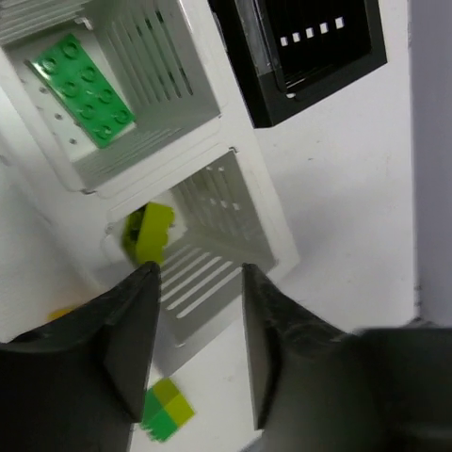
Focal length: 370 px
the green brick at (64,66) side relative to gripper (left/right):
left
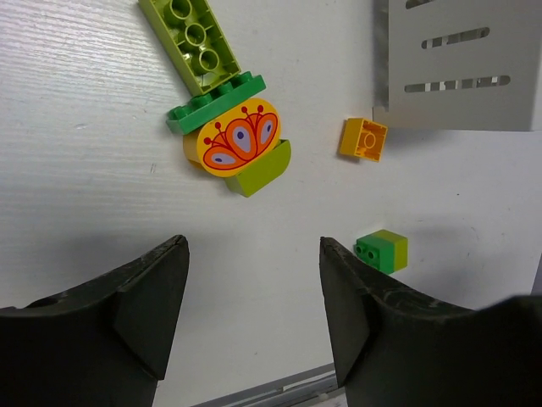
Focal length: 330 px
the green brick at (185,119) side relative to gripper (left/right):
left
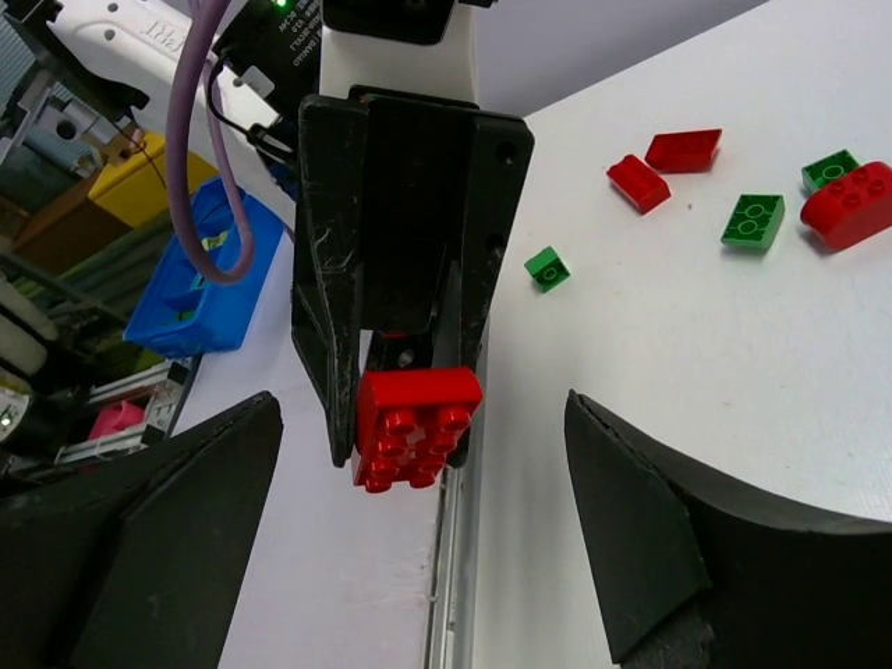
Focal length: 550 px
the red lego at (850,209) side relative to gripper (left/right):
right
